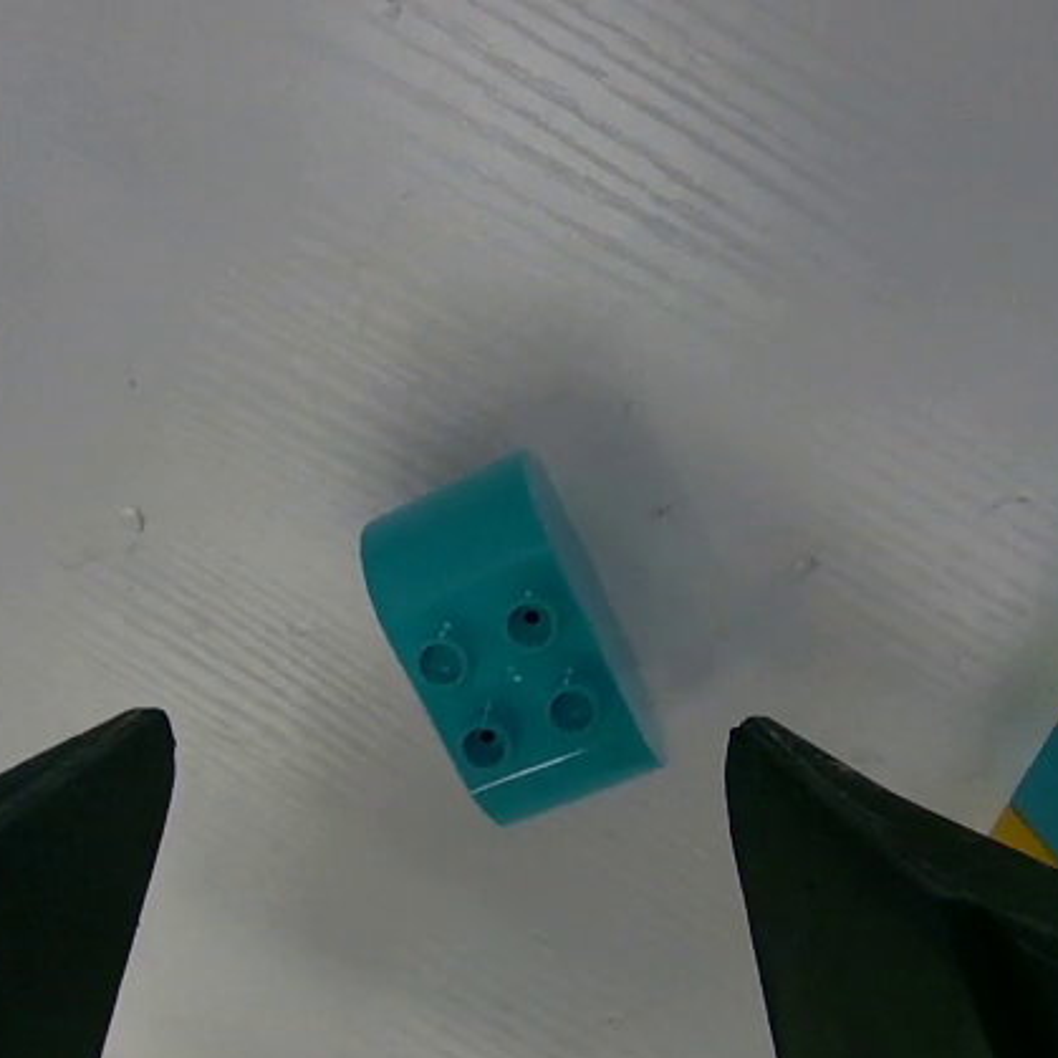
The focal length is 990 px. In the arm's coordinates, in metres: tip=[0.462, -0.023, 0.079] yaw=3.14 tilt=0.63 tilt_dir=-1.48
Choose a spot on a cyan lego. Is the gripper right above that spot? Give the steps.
Cyan lego: at (501, 630)
Where the gripper would land: (449, 701)
Error right in the picture ≈ 0.008 m
Error up in the picture ≈ 0.012 m
Picture right, in the arm's axes = (cos(yaw), sin(yaw)) = (cos(3.14), sin(3.14)) = (-1.000, 0.002)
Picture up, in the arm's axes = (-sin(yaw), cos(yaw)) = (-0.002, -1.000)
Move = error right × picture right + error up × picture up = 0.008 × (-1.000, 0.002) + 0.012 × (-0.002, -1.000) = (-0.008, -0.012) m
New position = tip + move = (0.462, -0.023) + (-0.008, -0.012) = (0.454, -0.035) m
Length of the move = √((-0.008)² + (-0.012)²) = 0.014 m
Lined up (within 0.02 m)? 0.014 < 0.02, so yes
